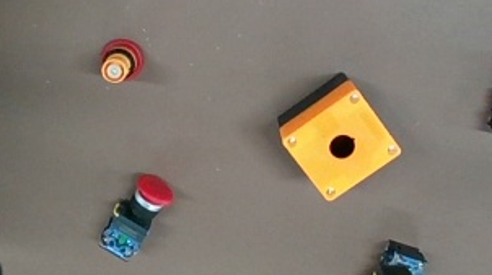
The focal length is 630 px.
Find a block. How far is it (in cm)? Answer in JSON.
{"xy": [333, 132], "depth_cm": 53.3}
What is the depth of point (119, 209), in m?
0.595
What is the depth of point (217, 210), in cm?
61.7
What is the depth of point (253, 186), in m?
0.612
